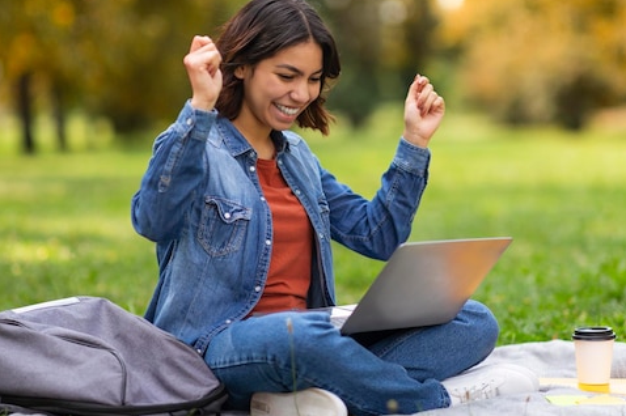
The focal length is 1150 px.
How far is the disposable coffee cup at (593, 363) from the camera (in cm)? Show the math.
Edge pixels: (594, 326), (588, 391)
True span ≈ 23.3 cm
Span in pixels = √((594 − 588)² + (391 − 326)²) = 65 px
Distance from the camera = focal length × true span ÷ span in pixels = 1150 × 23.3 ÷ 65 = 412.2 cm
